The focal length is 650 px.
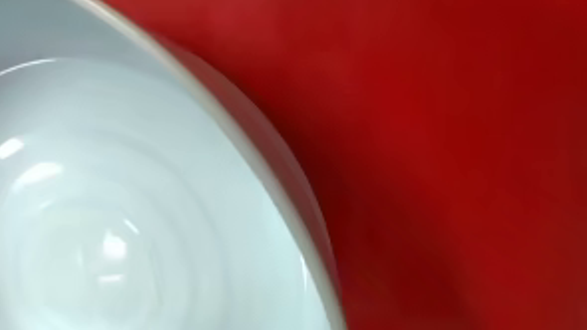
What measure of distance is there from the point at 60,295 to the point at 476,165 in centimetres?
8.3

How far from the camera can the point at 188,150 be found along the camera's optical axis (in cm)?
11.5

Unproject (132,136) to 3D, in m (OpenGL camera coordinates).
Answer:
(-0.029, 0.005, -0.118)

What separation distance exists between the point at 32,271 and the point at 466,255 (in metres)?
0.08

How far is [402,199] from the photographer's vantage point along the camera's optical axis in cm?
11.5

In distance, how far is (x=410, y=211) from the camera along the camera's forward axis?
0.376ft

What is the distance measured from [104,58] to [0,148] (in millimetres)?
28

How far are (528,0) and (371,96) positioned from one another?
30 mm

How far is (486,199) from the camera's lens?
111 mm

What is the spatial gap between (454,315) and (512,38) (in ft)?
0.17

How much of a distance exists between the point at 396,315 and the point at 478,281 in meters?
0.02

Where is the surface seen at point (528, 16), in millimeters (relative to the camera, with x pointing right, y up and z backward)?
(38, 24, -103)

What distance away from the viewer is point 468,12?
0.344 ft

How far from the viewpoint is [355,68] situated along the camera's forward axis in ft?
0.36

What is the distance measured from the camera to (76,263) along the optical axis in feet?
0.42

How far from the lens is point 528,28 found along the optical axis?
103 millimetres

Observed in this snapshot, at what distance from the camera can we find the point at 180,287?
0.404 feet

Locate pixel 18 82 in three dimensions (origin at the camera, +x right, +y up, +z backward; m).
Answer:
(-0.049, 0.015, -0.119)
